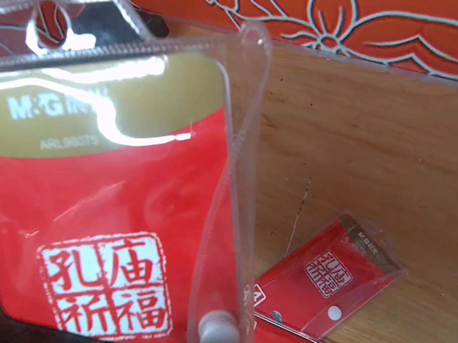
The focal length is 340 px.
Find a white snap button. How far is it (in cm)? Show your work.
Position in the image: (219, 332)
Opposite edges: (199, 337), (239, 332)
Size in the image = √((239 − 199)² + (337 − 332)²) = 40 px
Physical size ≈ 1.2 cm
Distance from the camera = focal length × physical size / size in the image = 340 × 1.2 / 40 = 10.2 cm
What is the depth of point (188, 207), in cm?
9.3
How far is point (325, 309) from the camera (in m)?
0.341
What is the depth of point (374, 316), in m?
0.334
